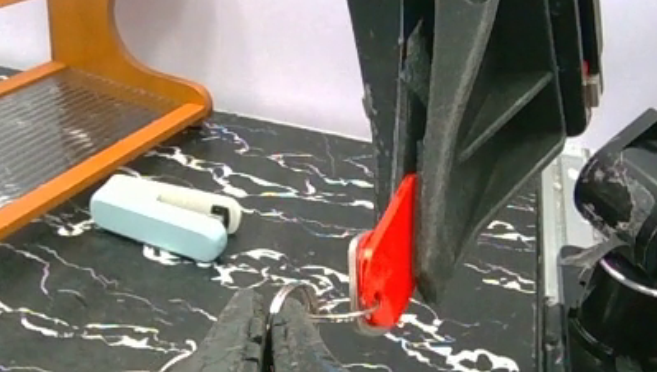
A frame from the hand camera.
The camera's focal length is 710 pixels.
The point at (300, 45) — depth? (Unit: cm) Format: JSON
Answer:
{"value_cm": 71.8}
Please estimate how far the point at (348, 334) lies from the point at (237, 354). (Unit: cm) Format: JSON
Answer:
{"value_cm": 35.9}
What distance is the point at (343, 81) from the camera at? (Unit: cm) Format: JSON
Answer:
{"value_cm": 72.4}
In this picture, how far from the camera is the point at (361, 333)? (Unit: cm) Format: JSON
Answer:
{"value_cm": 45.6}
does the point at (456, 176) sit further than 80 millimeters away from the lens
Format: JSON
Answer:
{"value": true}
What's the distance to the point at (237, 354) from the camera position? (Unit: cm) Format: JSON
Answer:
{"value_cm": 10.6}
